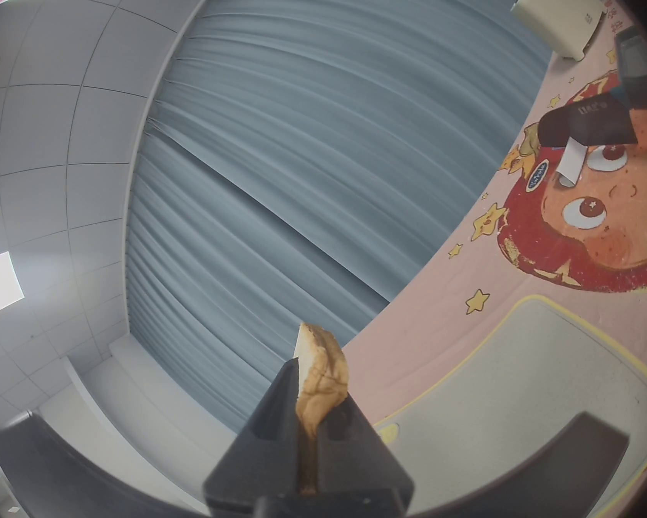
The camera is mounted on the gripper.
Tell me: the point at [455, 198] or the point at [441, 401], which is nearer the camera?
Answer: point at [441, 401]
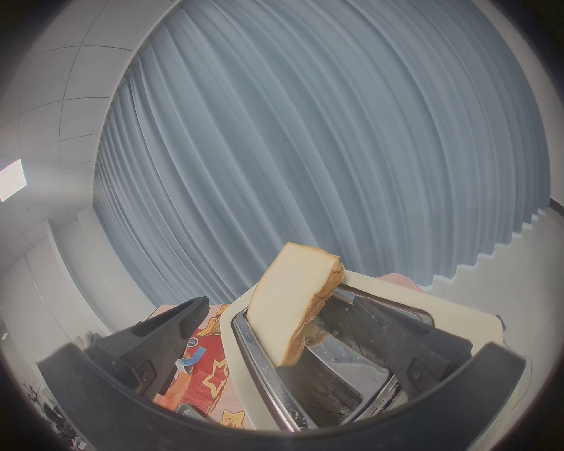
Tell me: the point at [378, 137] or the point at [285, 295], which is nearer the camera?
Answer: point at [285, 295]
